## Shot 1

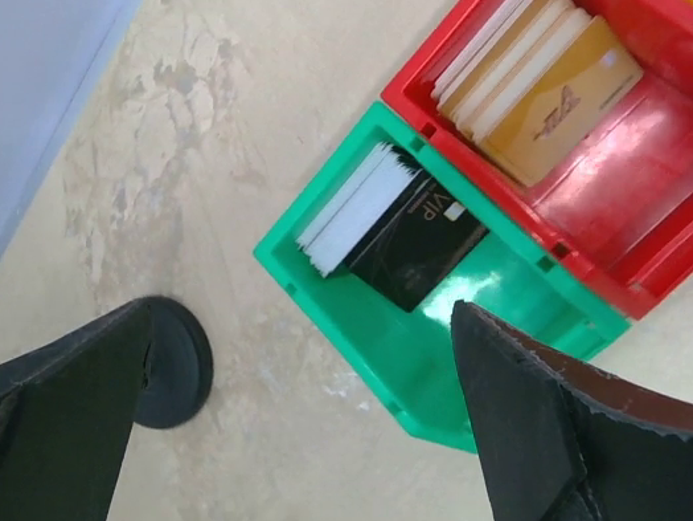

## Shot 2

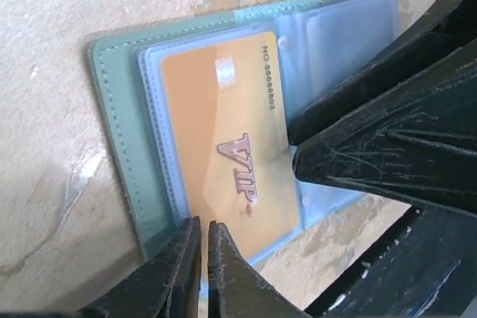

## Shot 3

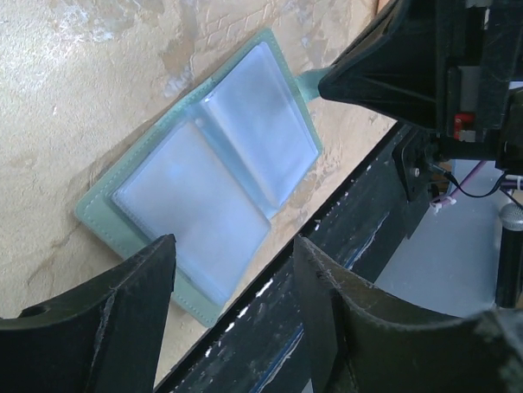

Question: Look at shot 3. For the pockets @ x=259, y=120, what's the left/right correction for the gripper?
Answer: 1.4 cm to the right.

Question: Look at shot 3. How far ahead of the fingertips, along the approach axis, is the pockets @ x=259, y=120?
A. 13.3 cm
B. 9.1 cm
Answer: B

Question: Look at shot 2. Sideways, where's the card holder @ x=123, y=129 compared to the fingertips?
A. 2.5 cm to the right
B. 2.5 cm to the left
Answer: B

